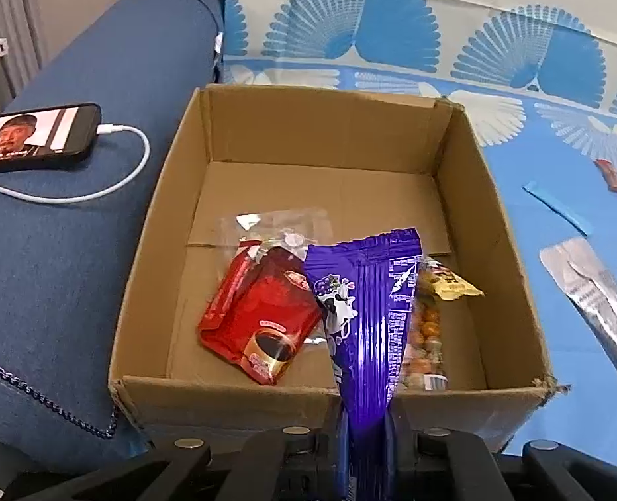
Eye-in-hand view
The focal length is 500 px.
If you measured from the camera, how much farther would the brown cardboard box at column 466, row 177 be than the red pouch at column 265, row 320? In cm, please. Just the number.
6.7

If you measured from the camera, how much farther would pixel column 433, row 28 be than pixel column 373, row 286? In cm, please. Just the number.
53.5

If you measured from the camera, how much farther would pixel column 611, row 409 be than pixel column 480, row 421? In cm, please. Just the number.
8.9

If you measured from the camera, how much farther would pixel column 365, row 47 be than pixel column 476, row 216? In cm, please. Just the number.
28.0

The brown cardboard box at column 466, row 177 is how far from the red pouch at column 265, row 320? In cm, please. Just the number.
23.8

